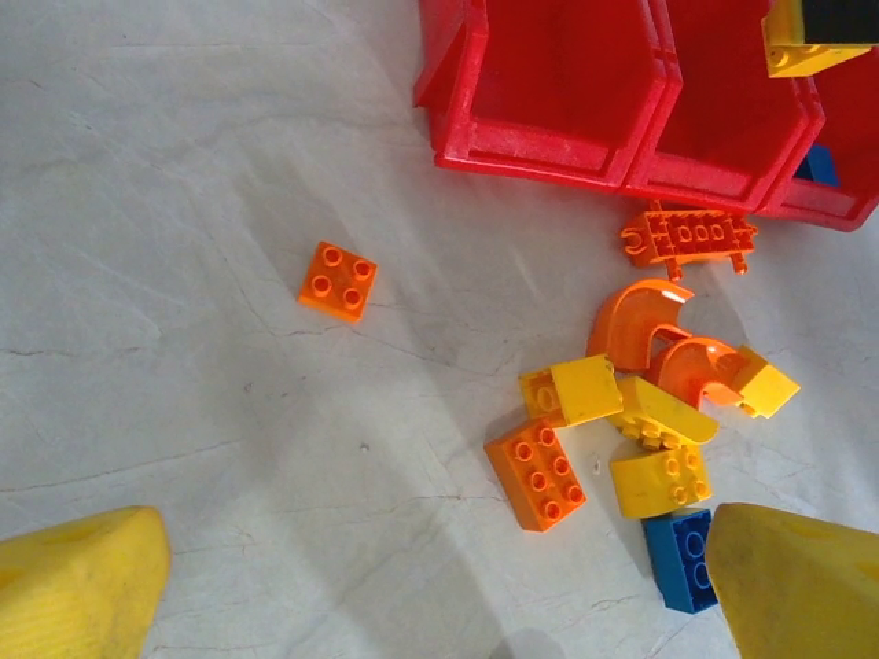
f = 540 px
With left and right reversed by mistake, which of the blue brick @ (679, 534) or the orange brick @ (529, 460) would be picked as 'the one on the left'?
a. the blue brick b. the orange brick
a
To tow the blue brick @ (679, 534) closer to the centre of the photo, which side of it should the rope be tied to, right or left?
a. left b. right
a
